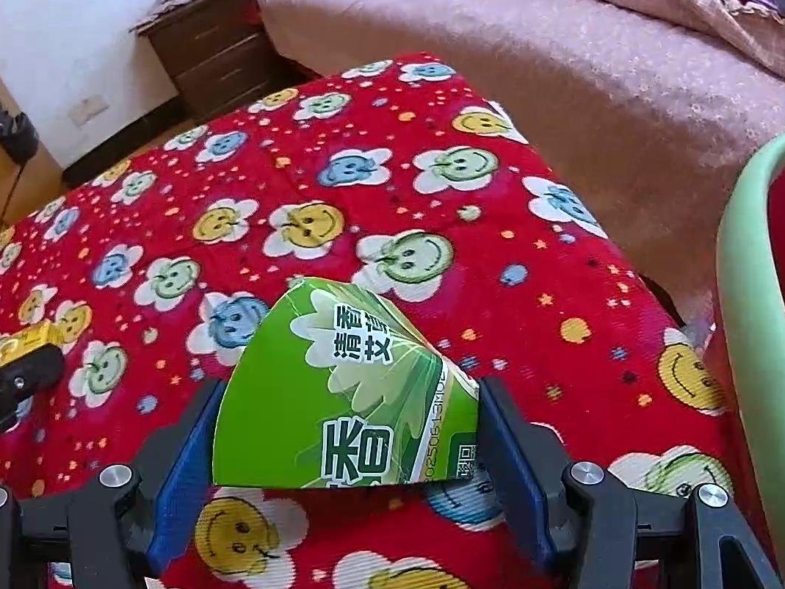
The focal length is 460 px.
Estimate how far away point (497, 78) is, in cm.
61.5
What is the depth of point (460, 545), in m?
0.10
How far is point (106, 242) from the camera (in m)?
0.26
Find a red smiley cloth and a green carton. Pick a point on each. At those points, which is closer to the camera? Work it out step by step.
Red smiley cloth: at (347, 176), depth ≈ 22.0 cm
Green carton: at (338, 395), depth ≈ 9.7 cm
Depths: 9.7 < 22.0
Answer: green carton
